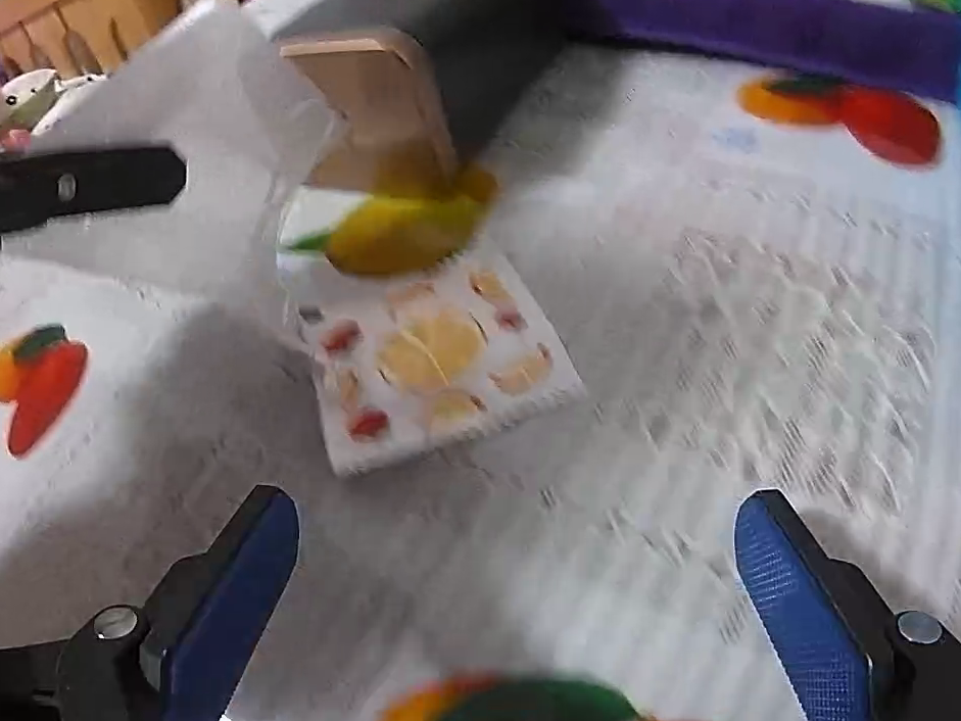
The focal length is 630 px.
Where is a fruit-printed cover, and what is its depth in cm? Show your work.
Location: (439, 356)
Opposite edges: (318, 391), (545, 317)
Apparent size = √((545 − 318)² + (391 − 317)²) = 239 px
Actual size ≈ 6.7 cm
Distance = focal length × actual size ÷ apparent size = 630 × 6.7 ÷ 239 = 17.7 cm
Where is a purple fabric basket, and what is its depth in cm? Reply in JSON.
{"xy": [768, 11], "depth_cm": 21.9}
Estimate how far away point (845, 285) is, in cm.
16.1
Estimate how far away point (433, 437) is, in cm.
15.4
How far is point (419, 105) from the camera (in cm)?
18.7
